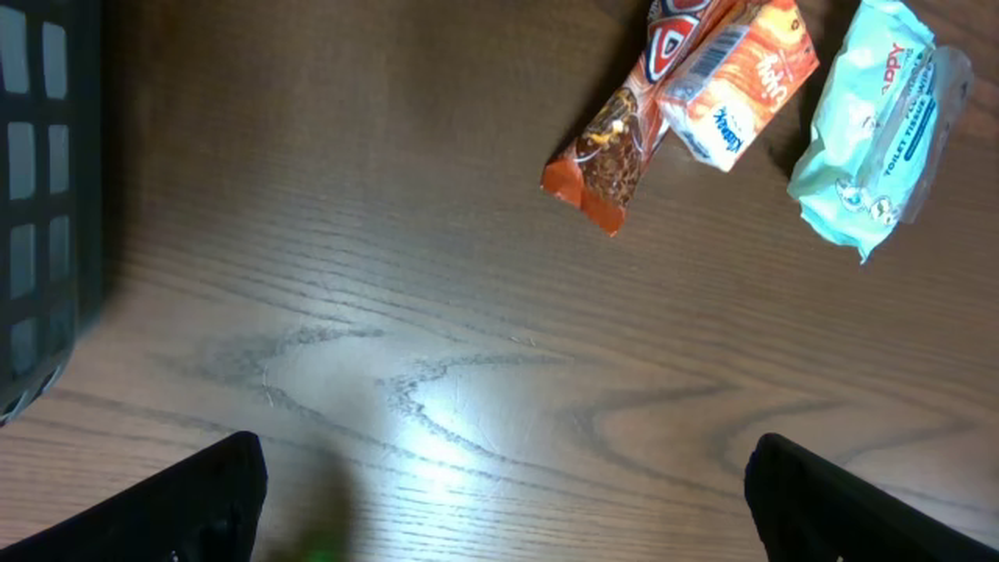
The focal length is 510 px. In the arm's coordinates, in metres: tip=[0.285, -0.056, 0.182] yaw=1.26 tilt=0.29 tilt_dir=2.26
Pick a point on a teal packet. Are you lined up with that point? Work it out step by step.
Teal packet: pixel (896, 91)
Where the gripper would land: (446, 268)
Gap right in the image ~ 0.225 m
Gap up in the image ~ 0.095 m
Image right, in the arm's axes = (cos(yaw), sin(yaw)) = (cos(1.26), sin(1.26)) = (0.306, 0.952)
Image up, in the arm's axes = (-sin(yaw), cos(yaw)) = (-0.952, 0.306)
Move = gap right * image right + gap up * image up = 0.225 * (0.306, 0.952) + 0.095 * (-0.952, 0.306) = (-0.022, 0.243) m
Goal = tip + move = (0.285, -0.056) + (-0.022, 0.243) = (0.263, 0.187) m
Length of the move = sqrt((-0.022)**2 + 0.243**2) = 0.244 m
Lined up (within 0.02 m)? 0.244 >= 0.02, so no
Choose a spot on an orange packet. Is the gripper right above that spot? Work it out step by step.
Orange packet: pixel (590, 177)
Where the gripper would land: (446, 268)
Gap right in the image ~ 0.070 m
Gap up in the image ~ 0.050 m
Image right, in the arm's axes = (cos(yaw), sin(yaw)) = (cos(1.26), sin(1.26)) = (0.306, 0.952)
Image up, in the arm's axes = (-sin(yaw), cos(yaw)) = (-0.952, 0.306)
Move = gap right * image right + gap up * image up = 0.070 * (0.306, 0.952) + 0.050 * (-0.952, 0.306) = (-0.026, 0.082) m
Goal = tip + move = (0.285, -0.056) + (-0.026, 0.082) = (0.259, 0.026) m
Length of the move = sqrt((-0.026)**2 + 0.082**2) = 0.086 m
Lined up (within 0.02 m)? 0.086 >= 0.02, so no
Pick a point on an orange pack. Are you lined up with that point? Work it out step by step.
Orange pack: pixel (740, 77)
Where the gripper would land: (446, 268)
Gap right in the image ~ 0.134 m
Gap up in the image ~ 0.097 m
Image right, in the arm's axes = (cos(yaw), sin(yaw)) = (cos(1.26), sin(1.26)) = (0.306, 0.952)
Image up, in the arm's axes = (-sin(yaw), cos(yaw)) = (-0.952, 0.306)
Move = gap right * image right + gap up * image up = 0.134 * (0.306, 0.952) + 0.097 * (-0.952, 0.306) = (-0.051, 0.157) m
Goal = tip + move = (0.285, -0.056) + (-0.051, 0.157) = (0.234, 0.101) m
Length of the move = sqrt((-0.051)**2 + 0.157**2) = 0.165 m
Lined up (within 0.02 m)? 0.165 >= 0.02, so no
